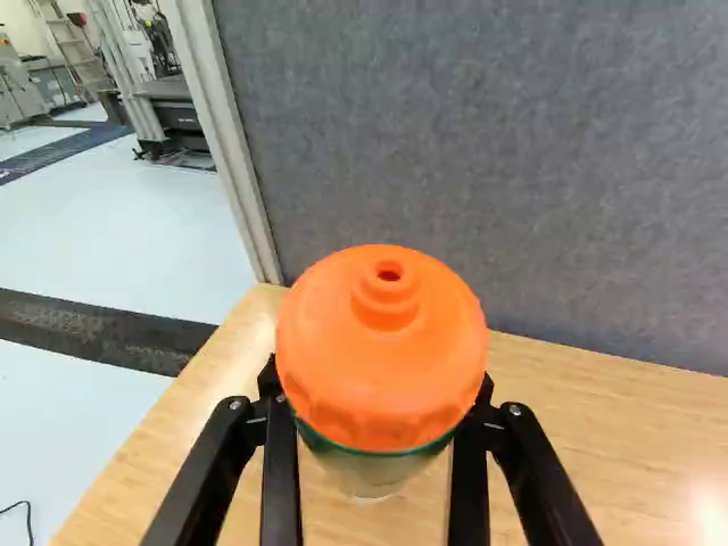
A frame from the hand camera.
Does point column 137, row 36 appear deeper in the image than the big gray wall at column 489, row 171? Answer in JSON.
Answer:
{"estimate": true}
Taking depth into account, what's the distance between the big gray wall at column 489, row 171 and point column 137, row 36 in inches? Answer in JSON.
Answer:
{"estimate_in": 249.6}
closest to cam between point column 490, row 480 and point column 344, row 19? Answer in JSON.
Answer:
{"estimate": "point column 344, row 19"}
How far off is point column 174, row 125 from whoever took this picture in inches? Answer in JSON.
Answer:
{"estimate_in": 93.6}
